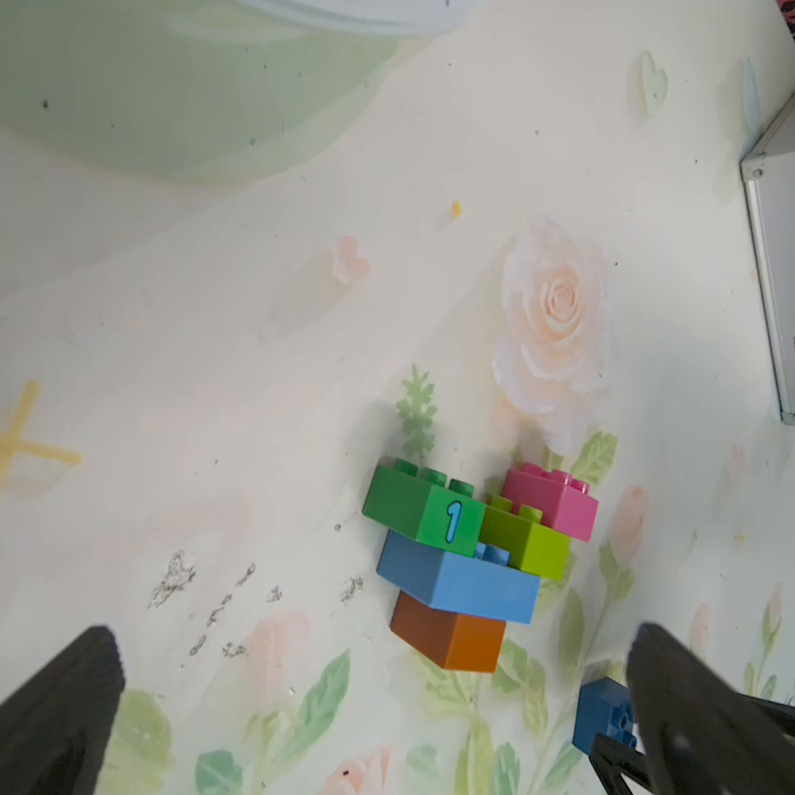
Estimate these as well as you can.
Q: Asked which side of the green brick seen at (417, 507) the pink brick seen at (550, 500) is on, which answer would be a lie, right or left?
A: Left
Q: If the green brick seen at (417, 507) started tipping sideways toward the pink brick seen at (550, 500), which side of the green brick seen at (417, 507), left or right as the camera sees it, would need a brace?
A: Right
